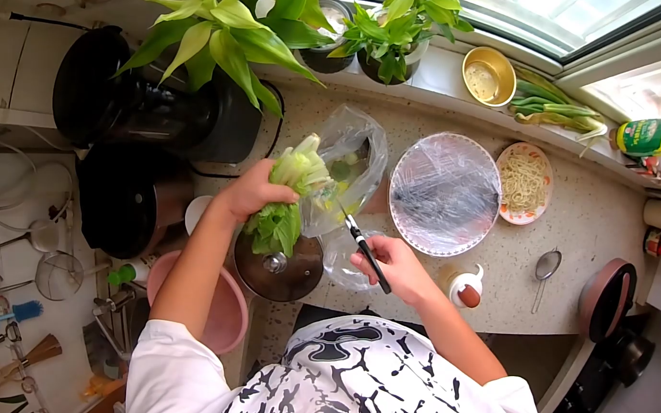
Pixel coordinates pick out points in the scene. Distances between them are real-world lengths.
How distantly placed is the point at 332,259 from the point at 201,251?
1.032 feet

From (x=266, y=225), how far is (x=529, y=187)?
24.43 inches

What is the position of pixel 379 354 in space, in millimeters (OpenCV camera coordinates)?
(76, 218, 395)

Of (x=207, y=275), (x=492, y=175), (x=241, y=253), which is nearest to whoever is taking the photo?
(x=207, y=275)

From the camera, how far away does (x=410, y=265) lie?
40.5 centimetres

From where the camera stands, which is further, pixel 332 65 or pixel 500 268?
pixel 500 268

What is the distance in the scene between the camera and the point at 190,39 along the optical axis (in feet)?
0.707

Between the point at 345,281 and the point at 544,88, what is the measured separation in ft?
1.990

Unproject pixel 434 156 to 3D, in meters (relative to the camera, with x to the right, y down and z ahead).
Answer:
(0.219, -0.100, 0.586)

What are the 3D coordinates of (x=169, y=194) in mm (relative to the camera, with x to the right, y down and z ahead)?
(-363, -21, 599)

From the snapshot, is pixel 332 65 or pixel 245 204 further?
pixel 332 65

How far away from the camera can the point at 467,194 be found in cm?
60.2

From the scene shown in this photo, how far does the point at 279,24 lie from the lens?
25.5cm

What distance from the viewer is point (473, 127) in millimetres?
636

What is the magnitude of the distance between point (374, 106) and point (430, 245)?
347 millimetres

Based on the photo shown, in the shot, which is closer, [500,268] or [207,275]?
[207,275]

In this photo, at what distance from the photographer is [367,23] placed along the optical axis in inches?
12.28

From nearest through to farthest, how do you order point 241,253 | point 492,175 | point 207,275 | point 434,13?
point 434,13, point 207,275, point 492,175, point 241,253

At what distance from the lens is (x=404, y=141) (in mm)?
681

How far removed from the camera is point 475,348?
0.367 meters

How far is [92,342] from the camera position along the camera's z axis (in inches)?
27.40

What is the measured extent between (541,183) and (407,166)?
0.382 metres

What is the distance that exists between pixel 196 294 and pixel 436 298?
34.2 cm
